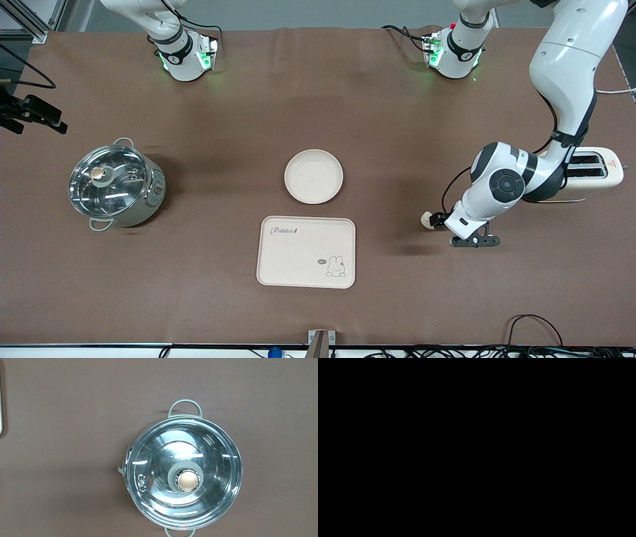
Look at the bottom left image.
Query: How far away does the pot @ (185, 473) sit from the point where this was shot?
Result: 42 centimeters
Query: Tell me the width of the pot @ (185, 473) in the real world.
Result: 24 centimeters
